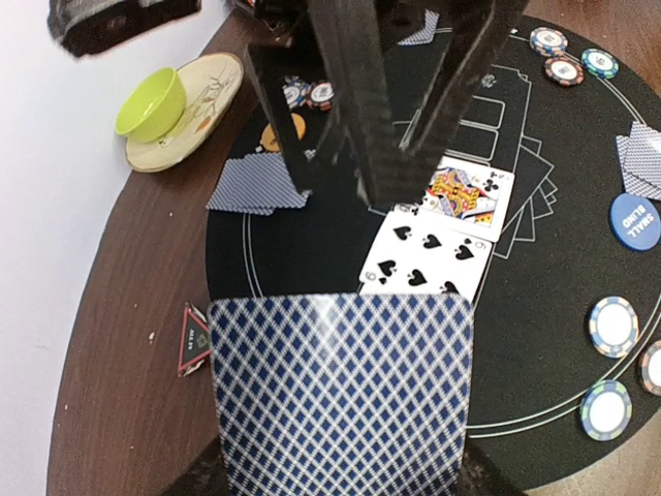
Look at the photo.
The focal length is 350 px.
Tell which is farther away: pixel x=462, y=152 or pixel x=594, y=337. pixel x=462, y=152
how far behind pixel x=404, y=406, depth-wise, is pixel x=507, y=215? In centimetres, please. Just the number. 17.3
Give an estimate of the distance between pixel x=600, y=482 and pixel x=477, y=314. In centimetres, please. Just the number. 15.9
